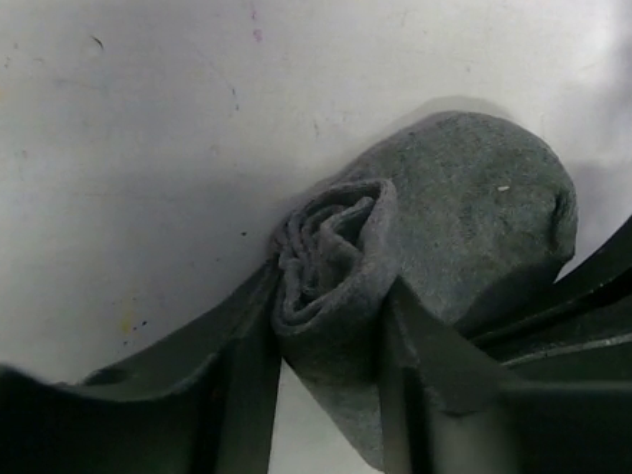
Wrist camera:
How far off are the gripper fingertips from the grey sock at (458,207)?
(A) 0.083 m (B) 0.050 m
(B)
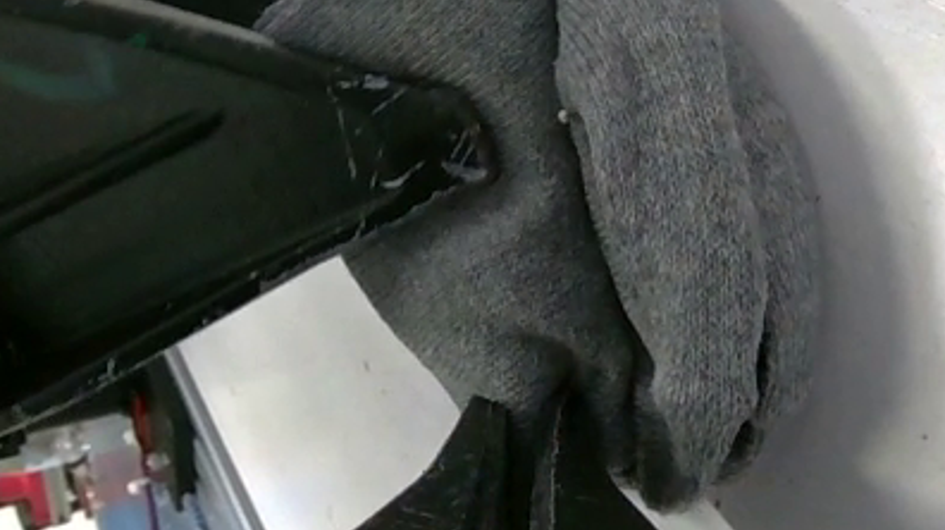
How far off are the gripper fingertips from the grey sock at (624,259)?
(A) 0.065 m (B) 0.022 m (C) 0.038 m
(C)
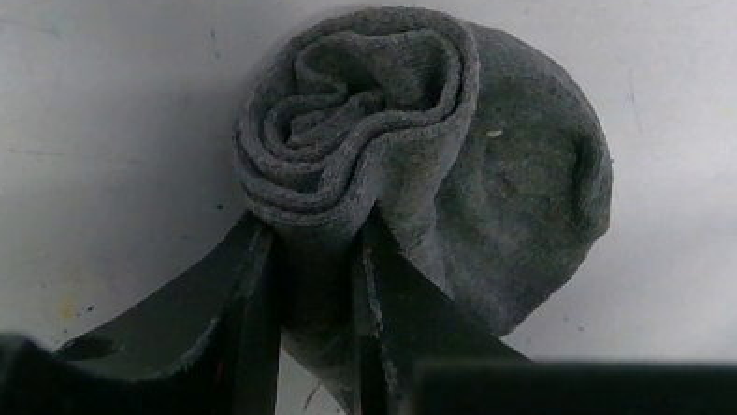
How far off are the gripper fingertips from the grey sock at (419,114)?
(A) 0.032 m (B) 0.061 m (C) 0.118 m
(A)
